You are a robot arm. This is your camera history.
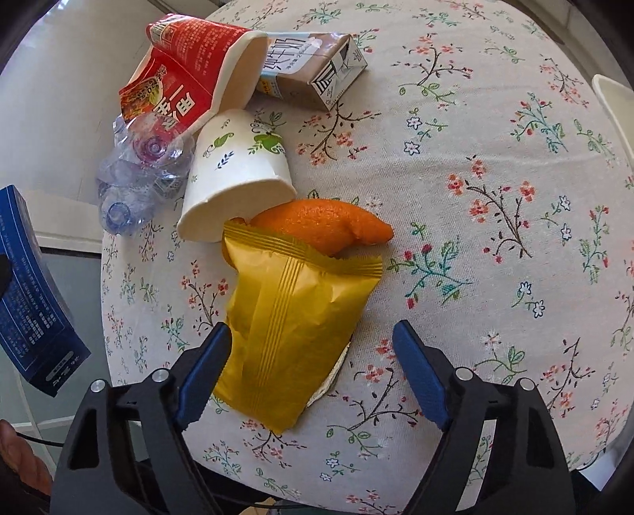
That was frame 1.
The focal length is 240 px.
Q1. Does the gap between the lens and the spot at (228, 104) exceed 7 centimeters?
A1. Yes

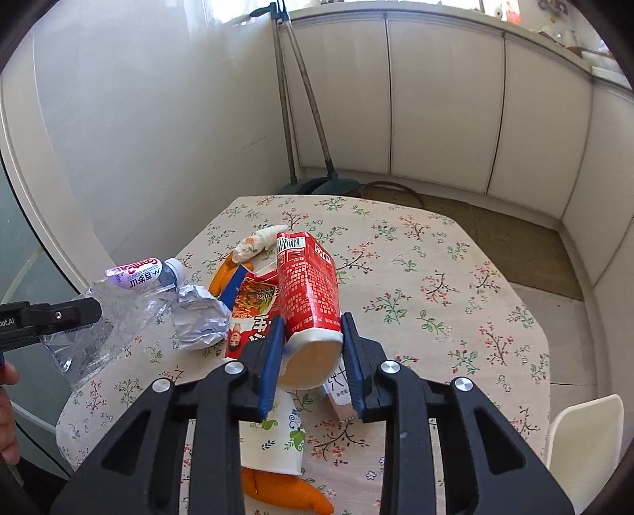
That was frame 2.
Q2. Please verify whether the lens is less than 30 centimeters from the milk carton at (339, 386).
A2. Yes

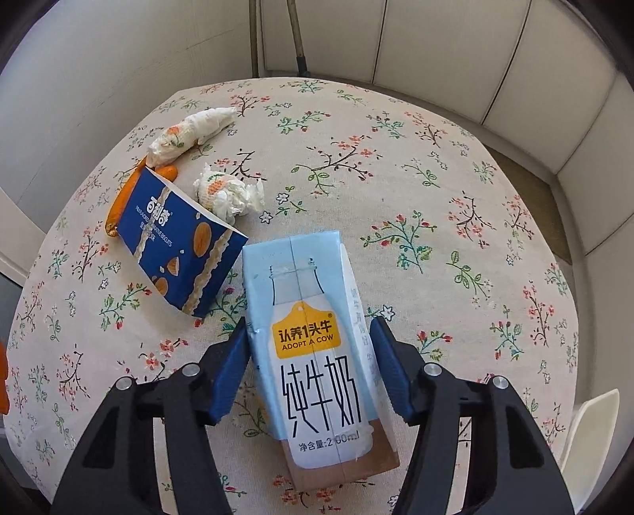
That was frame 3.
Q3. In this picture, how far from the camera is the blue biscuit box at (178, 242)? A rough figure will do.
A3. 12 centimeters

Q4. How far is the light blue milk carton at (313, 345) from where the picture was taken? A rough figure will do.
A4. 10 centimeters

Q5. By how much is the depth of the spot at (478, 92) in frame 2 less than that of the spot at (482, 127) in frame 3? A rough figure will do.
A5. 10 centimeters

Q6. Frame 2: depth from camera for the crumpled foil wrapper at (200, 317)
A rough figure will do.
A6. 24 centimeters

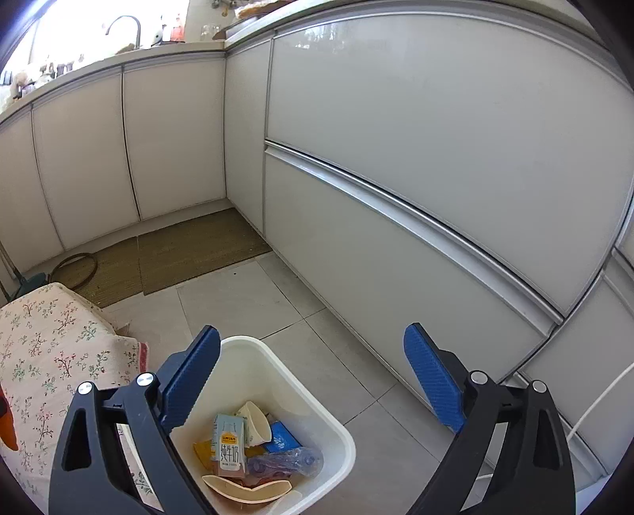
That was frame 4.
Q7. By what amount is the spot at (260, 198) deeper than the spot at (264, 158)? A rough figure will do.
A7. 10 centimeters

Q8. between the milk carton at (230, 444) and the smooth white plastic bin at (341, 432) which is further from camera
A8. The milk carton

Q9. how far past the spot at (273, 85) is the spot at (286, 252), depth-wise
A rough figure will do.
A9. 21 centimeters

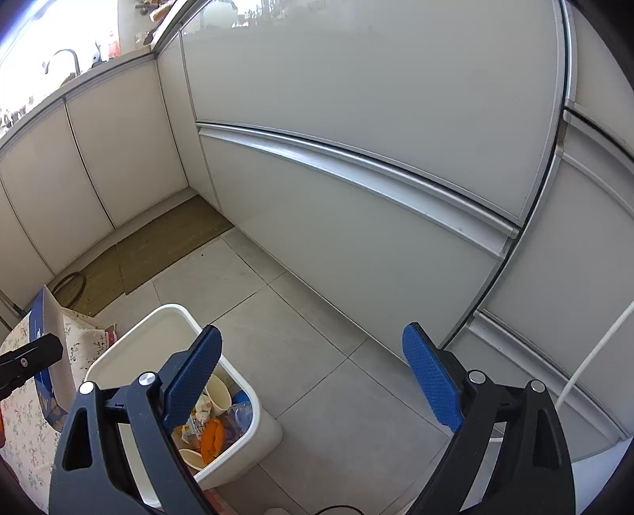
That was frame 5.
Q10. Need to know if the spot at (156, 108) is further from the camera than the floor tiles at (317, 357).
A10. Yes

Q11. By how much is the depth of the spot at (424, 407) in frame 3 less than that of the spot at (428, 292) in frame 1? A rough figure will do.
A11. 5 centimeters

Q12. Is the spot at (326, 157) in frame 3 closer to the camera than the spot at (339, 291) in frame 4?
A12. Yes

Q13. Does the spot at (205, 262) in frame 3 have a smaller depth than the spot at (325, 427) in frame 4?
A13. Yes

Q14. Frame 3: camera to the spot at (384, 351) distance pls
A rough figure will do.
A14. 9 centimeters

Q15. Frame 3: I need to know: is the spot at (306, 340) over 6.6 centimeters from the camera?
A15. Yes

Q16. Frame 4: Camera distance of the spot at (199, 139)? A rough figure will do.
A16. 80 centimeters

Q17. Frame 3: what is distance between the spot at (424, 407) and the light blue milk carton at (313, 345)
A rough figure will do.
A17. 5 centimeters

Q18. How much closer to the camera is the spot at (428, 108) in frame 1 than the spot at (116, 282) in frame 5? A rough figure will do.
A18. 59 centimeters

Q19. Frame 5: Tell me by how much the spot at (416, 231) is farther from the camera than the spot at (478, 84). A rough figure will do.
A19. 13 centimeters

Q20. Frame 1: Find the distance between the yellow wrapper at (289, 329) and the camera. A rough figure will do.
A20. 10 centimeters

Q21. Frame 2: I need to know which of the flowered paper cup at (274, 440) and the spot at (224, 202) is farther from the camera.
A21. The spot at (224, 202)

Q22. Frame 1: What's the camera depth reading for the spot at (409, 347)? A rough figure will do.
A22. 9 centimeters

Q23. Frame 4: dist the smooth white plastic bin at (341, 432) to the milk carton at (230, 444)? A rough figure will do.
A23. 23 centimeters

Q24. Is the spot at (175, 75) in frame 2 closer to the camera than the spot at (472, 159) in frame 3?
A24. No

